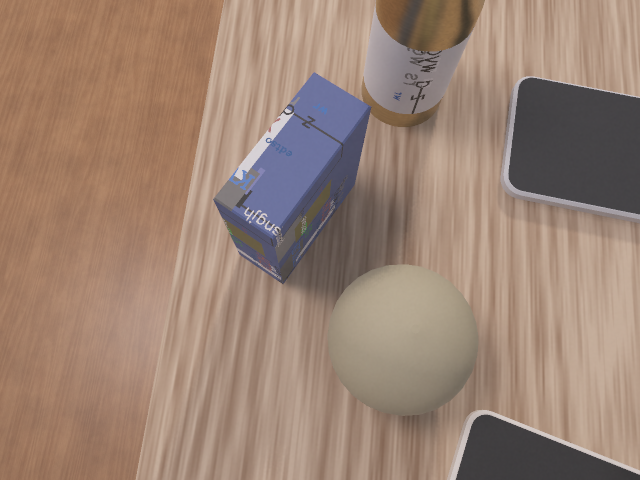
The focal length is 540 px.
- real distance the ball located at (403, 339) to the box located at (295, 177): 3 in
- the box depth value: 8 in
